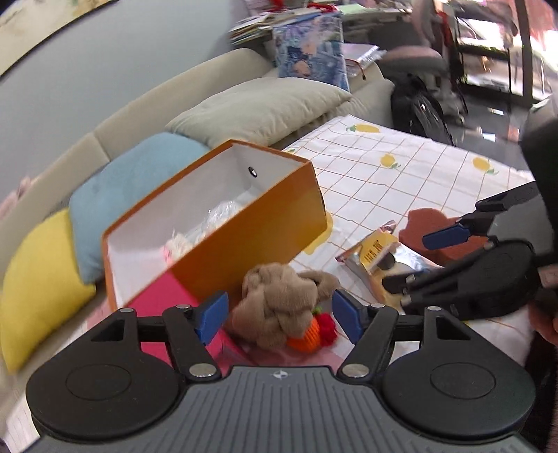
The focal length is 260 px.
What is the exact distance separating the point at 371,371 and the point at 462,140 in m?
1.487

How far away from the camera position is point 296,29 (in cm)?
73.5

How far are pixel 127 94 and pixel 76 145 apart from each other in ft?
1.214

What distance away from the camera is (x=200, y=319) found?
9.7 centimetres

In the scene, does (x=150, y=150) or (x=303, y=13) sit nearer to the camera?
(x=150, y=150)

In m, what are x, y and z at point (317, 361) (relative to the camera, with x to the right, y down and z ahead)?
(0.039, 0.133, 0.247)

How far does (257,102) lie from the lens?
60.3 cm

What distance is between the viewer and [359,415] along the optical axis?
0.144ft

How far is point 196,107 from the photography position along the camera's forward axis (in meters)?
0.740

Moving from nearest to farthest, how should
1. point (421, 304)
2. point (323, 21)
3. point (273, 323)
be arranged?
1. point (421, 304)
2. point (273, 323)
3. point (323, 21)

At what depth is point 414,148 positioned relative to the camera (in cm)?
45.1

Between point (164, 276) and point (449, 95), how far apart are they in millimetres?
1757

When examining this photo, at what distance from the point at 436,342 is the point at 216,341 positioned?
0.148 m

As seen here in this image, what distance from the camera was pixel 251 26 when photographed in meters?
1.080

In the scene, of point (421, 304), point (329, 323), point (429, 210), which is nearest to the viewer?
point (421, 304)

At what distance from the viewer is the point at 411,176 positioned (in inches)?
15.65

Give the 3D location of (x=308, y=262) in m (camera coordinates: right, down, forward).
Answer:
(0.038, 0.040, 0.344)

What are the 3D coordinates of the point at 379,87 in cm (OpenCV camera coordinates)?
(38.4, -56.1, 84.3)

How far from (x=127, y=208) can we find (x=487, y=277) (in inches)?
21.94

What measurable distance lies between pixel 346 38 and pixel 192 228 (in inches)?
62.85

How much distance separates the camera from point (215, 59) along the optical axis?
112.4cm

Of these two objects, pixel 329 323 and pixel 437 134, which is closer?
pixel 329 323
